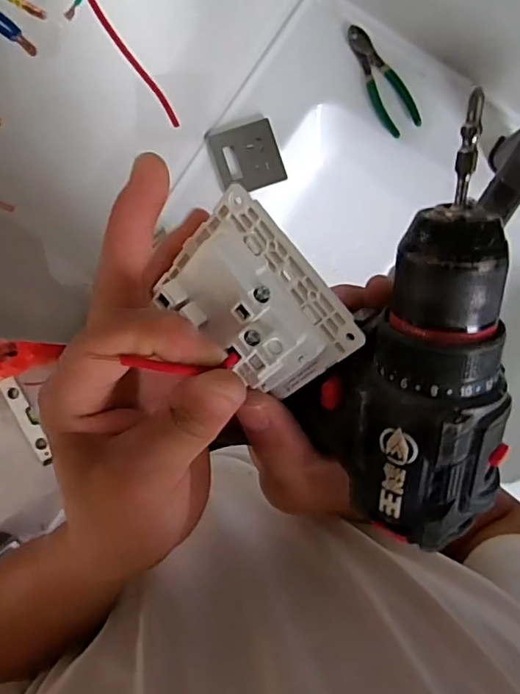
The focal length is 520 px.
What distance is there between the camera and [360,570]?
11.50 inches

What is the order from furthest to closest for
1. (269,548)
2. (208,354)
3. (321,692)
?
(269,548), (321,692), (208,354)

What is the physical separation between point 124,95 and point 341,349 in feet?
1.774

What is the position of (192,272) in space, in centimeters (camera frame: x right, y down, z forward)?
(-2.9, -3.1, 21.9)

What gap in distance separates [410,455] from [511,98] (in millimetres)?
640

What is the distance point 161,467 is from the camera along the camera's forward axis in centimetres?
21.0

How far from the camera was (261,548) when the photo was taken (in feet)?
1.070

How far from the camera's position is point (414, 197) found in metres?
0.716

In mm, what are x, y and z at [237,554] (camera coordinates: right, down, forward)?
(-14, 129, 323)

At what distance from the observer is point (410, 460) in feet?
0.668

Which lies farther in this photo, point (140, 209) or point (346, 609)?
point (346, 609)

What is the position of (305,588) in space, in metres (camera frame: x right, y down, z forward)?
(0.025, 0.132, 0.285)

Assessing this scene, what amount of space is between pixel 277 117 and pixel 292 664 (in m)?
0.638

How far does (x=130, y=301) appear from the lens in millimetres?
219

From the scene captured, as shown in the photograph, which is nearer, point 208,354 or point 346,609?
point 208,354

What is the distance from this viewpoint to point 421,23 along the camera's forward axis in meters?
0.679

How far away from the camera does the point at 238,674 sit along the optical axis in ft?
0.773

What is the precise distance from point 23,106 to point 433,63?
0.515 metres

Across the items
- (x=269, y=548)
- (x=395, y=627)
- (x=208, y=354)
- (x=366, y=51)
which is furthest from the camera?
(x=366, y=51)

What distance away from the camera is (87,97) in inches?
23.45

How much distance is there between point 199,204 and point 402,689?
0.603m

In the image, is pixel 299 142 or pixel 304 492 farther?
pixel 299 142

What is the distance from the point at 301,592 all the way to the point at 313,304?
16.6 centimetres
